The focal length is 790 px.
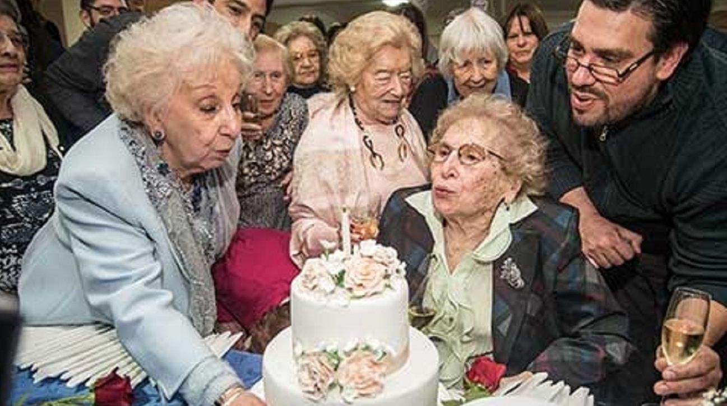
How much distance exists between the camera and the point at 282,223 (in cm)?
258

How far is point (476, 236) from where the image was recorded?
1861 millimetres

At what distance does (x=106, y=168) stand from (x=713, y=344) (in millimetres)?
1389

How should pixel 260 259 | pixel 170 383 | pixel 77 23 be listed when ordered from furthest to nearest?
pixel 77 23 → pixel 260 259 → pixel 170 383

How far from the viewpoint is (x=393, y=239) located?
1.93 meters

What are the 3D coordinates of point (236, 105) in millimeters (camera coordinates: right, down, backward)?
(-286, -221, -1785)

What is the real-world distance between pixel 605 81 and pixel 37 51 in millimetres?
2264

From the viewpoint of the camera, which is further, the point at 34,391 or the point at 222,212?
the point at 222,212

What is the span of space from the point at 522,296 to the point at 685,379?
440 millimetres

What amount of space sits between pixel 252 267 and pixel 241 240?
0.31ft

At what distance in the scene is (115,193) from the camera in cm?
159

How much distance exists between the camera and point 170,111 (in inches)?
66.8

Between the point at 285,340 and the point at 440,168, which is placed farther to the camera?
the point at 440,168

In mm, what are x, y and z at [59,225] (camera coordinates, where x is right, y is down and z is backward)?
(-668, 50, -1736)

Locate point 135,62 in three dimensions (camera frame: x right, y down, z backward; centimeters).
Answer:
(-48, -30, -169)

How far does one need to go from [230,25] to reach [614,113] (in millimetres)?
895

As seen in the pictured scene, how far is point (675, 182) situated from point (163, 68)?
1.18 metres

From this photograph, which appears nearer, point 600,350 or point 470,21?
point 600,350

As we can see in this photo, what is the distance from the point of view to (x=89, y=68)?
270 centimetres

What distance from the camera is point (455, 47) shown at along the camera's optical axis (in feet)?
9.95

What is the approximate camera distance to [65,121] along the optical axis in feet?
8.72

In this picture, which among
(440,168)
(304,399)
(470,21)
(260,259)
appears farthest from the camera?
(470,21)

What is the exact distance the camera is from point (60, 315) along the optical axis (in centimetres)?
175
